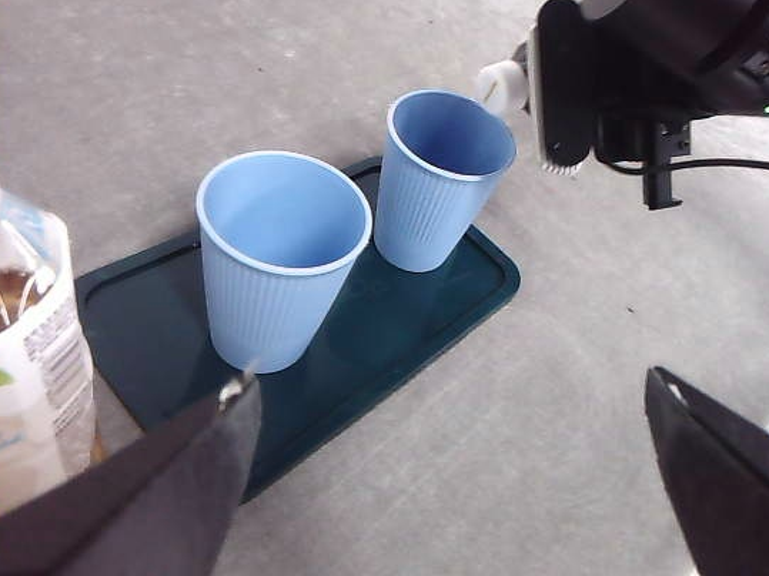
### Keeping the camera still, which direction would the bottle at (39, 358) have to move to be centred left-to-right in the image? Answer left or right.
Right

### With the white cap at (508, 84) as the goal, is the required motion of the bottle to the left or to the right in the image?
Right

### In terms of the image's left and right, which way does the bottle go to reach the tray at (394, 318)?
Right

